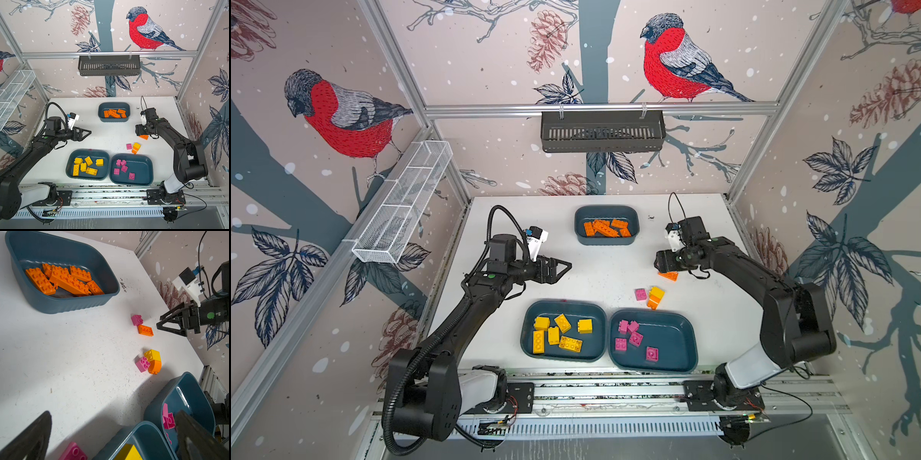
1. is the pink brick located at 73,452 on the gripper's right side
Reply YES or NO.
NO
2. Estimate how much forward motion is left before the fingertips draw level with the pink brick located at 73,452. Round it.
roughly 4 cm
